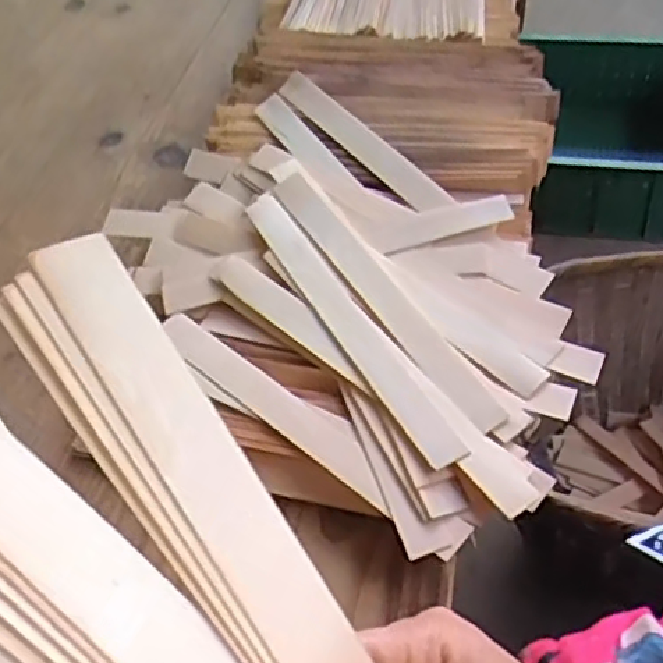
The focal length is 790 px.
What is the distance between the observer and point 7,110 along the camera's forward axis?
772mm

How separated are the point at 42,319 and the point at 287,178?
0.38 m

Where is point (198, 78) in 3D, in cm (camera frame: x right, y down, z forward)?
(-12.5, -23.8, 75.1)

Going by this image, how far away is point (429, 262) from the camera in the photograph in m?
0.52

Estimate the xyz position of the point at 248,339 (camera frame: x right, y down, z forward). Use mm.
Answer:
(-52, 5, 508)

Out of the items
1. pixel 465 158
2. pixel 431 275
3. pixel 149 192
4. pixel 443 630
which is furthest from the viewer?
pixel 149 192

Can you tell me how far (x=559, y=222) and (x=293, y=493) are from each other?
31.99 inches

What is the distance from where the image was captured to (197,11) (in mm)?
838

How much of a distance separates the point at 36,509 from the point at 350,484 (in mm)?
264

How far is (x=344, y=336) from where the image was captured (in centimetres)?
48.6

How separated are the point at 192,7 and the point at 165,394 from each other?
73.7cm

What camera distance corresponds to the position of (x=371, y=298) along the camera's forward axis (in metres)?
0.50

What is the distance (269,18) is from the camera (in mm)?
788

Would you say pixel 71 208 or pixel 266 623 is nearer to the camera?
pixel 266 623

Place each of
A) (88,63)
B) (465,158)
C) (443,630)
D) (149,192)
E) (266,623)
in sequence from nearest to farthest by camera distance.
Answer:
(266,623) → (443,630) → (465,158) → (149,192) → (88,63)

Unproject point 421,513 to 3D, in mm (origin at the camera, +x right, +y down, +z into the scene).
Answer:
(48, 96, 417)

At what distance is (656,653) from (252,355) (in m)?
0.31

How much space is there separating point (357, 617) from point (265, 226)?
0.27 m

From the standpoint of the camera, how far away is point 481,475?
1.371 ft

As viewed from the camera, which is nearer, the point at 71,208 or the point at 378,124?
the point at 378,124

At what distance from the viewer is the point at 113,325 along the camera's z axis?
0.21 meters

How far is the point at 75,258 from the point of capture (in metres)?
0.21

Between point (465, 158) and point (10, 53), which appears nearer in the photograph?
point (465, 158)
